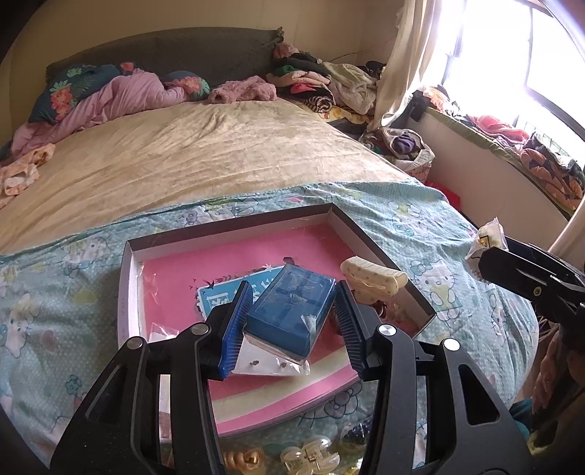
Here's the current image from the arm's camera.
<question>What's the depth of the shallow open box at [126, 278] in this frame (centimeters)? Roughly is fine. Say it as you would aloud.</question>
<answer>Nineteen centimetres</answer>
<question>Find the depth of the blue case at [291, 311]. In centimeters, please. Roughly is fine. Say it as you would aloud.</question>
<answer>Nine centimetres</answer>
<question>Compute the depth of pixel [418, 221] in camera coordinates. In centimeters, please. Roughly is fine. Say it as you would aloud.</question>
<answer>Forty-one centimetres</answer>
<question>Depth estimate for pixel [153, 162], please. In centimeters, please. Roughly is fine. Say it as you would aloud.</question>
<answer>Forty-five centimetres</answer>
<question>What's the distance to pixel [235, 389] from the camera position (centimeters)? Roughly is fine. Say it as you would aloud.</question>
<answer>Sixteen centimetres</answer>
